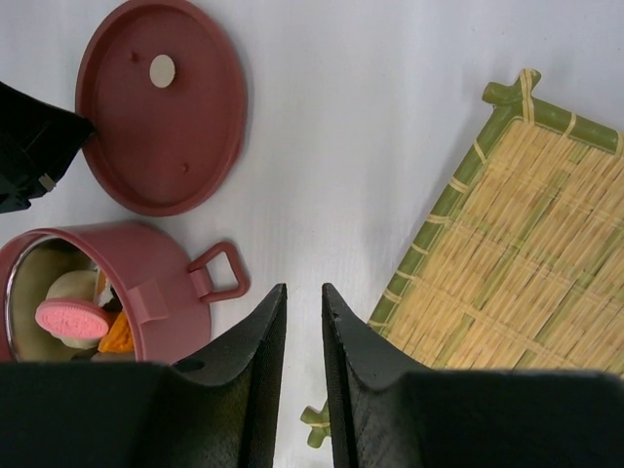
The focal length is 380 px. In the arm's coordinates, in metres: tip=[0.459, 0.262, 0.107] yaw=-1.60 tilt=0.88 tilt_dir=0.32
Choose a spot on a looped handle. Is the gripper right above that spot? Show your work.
Looped handle: pixel (224, 248)
Spot straight below the gripper: (358, 262)
Offset right in the image ≈ -0.092 m
Offset up in the image ≈ 0.005 m
Image right, in the arm's axes = (cos(yaw), sin(yaw)) = (cos(-1.60), sin(-1.60)) = (-0.029, -1.000)
Image up, in the arm's axes = (-sin(yaw), cos(yaw)) = (1.000, -0.029)
Move = offset right × image right + offset up × image up = -0.092 × (-0.029, -1.000) + 0.005 × (1.000, -0.029) = (0.008, 0.092) m
Goal = tip + move = (0.459, 0.262) + (0.008, 0.092) = (0.467, 0.354) m
Distance to move = √(0.008² + 0.092²) = 0.092 m
Lined up (within 0.02 m)? 0.092 ≥ 0.02, so no
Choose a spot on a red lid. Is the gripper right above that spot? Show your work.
Red lid: pixel (166, 114)
Spot straight below the gripper: (358, 262)
Offset right in the image ≈ -0.138 m
Offset up in the image ≈ 0.097 m
Image right, in the arm's axes = (cos(yaw), sin(yaw)) = (cos(-1.60), sin(-1.60)) = (-0.029, -1.000)
Image up, in the arm's axes = (-sin(yaw), cos(yaw)) = (1.000, -0.029)
Move = offset right × image right + offset up × image up = -0.138 × (-0.029, -1.000) + 0.097 × (1.000, -0.029) = (0.101, 0.135) m
Goal = tip + move = (0.459, 0.262) + (0.101, 0.135) = (0.560, 0.397) m
Distance to move = √(0.101² + 0.135²) = 0.169 m
Lined up (within 0.02 m)? 0.169 ≥ 0.02, so no
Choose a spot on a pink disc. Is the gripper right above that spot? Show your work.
Pink disc: pixel (63, 317)
Spot straight below the gripper: (358, 262)
Offset right in the image ≈ -0.182 m
Offset up in the image ≈ -0.040 m
Image right, in the arm's axes = (cos(yaw), sin(yaw)) = (cos(-1.60), sin(-1.60)) = (-0.029, -1.000)
Image up, in the arm's axes = (-sin(yaw), cos(yaw)) = (1.000, -0.029)
Move = offset right × image right + offset up × image up = -0.182 × (-0.029, -1.000) + (-0.040) × (1.000, -0.029) = (-0.035, 0.183) m
Goal = tip + move = (0.459, 0.262) + (-0.035, 0.183) = (0.424, 0.445) m
Distance to move = √((-0.035)² + 0.183²) = 0.186 m
Lined up (within 0.02 m)? 0.186 ≥ 0.02, so no
